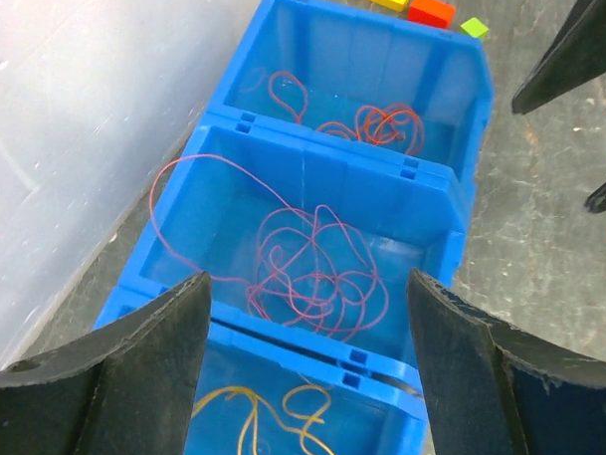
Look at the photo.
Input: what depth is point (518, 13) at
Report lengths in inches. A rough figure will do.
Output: 21 inches.
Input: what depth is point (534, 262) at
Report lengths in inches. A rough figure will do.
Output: 16 inches.
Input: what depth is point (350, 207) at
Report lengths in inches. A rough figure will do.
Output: 16 inches.
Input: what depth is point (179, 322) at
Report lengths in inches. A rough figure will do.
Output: 4 inches.
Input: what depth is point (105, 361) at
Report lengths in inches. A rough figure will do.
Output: 3 inches.
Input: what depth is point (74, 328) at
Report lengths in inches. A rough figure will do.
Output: 16 inches.
